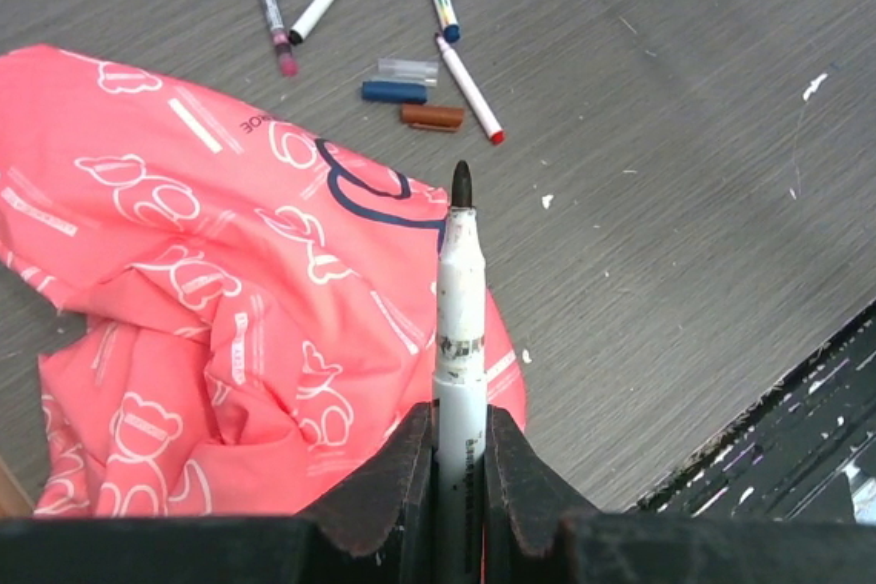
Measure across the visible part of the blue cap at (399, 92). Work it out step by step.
True size: about 4.2 cm
Opposite edges: (361, 90), (426, 94)
Apparent size = sqrt((426 - 361)^2 + (94 - 90)^2) = 65 px
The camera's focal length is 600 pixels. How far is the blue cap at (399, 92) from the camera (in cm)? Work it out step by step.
Distance from the camera = focal length * true size / apparent size = 600 * 4.2 / 65 = 38.8 cm
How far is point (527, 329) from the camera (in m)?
0.387
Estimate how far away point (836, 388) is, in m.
0.412
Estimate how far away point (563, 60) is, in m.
0.422
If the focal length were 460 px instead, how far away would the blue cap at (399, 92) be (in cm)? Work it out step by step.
Distance from the camera = focal length * true size / apparent size = 460 * 4.2 / 65 = 29.7 cm
